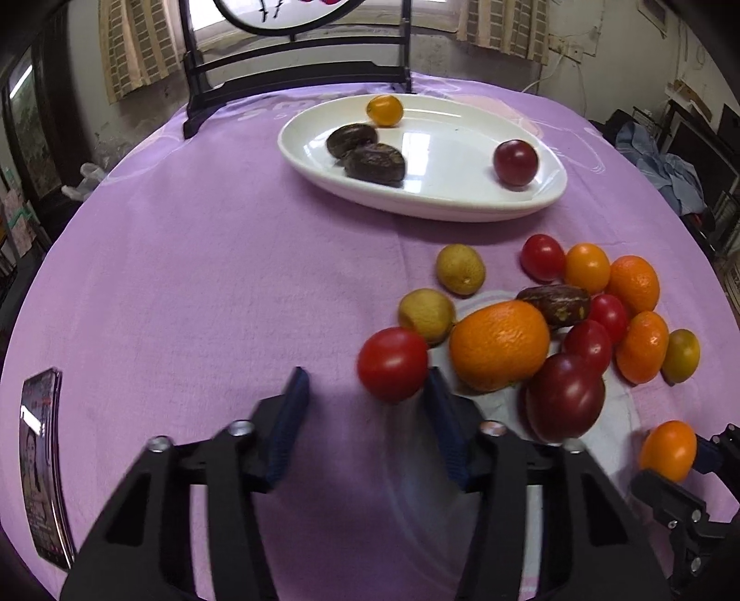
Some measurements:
(1) How far does the dark red tomato at <391, 362> lie from the point of view of this shot?
Solution: 0.104 metres
(2) Checking: how far is the white plate at <448, 140> from the dark red tomato at <391, 362>?
Solution: 0.256 metres
(3) Quick one: depth of the white plate?
Solution: 0.254 metres
(4) What's the dark red tomato at <391, 362>'s width?
Solution: 0.028 metres
(5) Estimate the distance between the camera and the small red tomato at <543, 257>.
Solution: 0.144 metres
